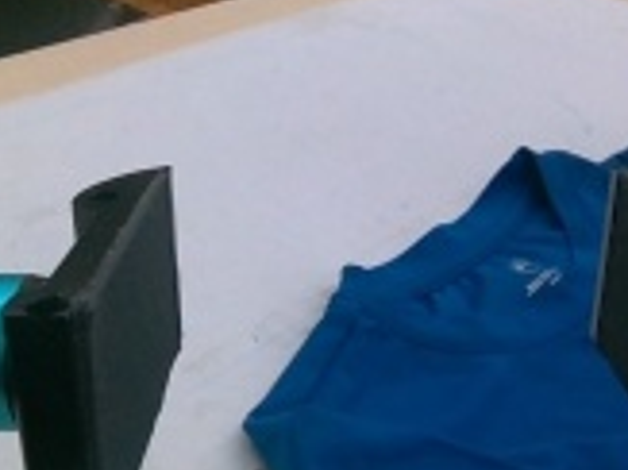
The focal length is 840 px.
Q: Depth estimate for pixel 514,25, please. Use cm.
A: 55.4 cm.
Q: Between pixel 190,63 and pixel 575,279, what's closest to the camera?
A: Pixel 575,279.
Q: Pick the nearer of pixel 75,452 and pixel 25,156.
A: Pixel 75,452.
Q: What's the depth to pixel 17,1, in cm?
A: 108.2 cm.
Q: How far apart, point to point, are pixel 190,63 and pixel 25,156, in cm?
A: 12.5 cm.
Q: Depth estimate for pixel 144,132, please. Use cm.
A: 39.6 cm.
